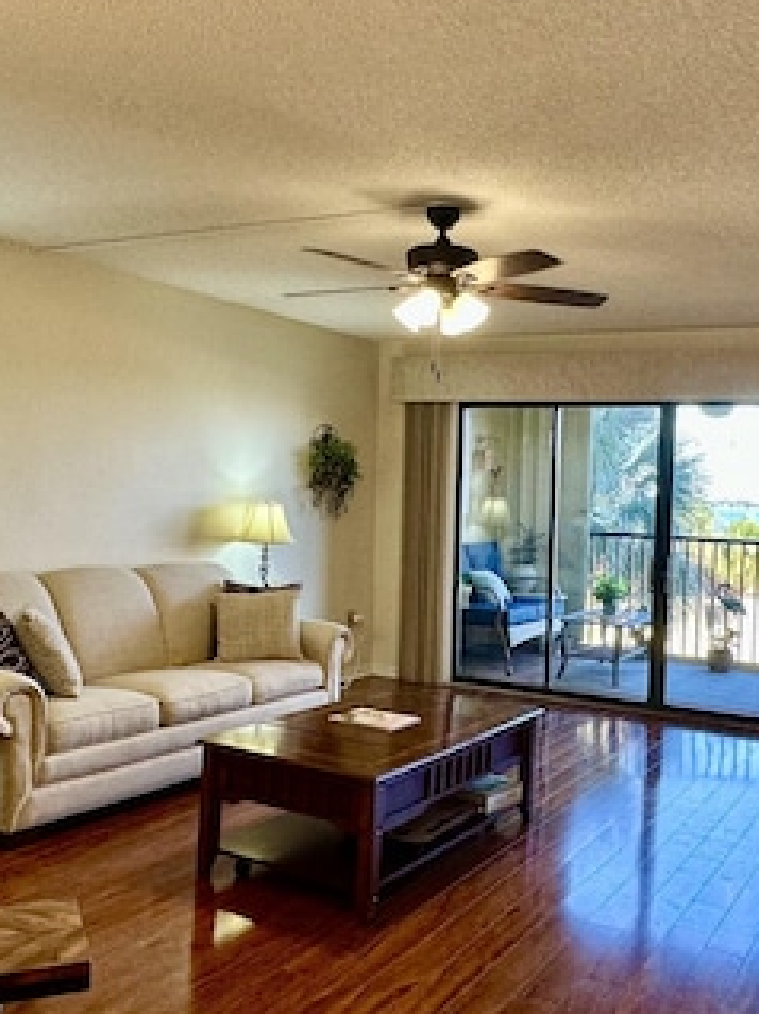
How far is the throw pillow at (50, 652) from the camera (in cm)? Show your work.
Edge pixels: (27, 609), (73, 698)
Real size ≈ 41.2 cm
Size in the image = √((73 - 27)² + (698 - 609)²) = 100 px
Focal length ≈ 990 px
Distance from the camera = focal length · real size / size in the image = 990 · 41.2 / 100 = 407.9 cm
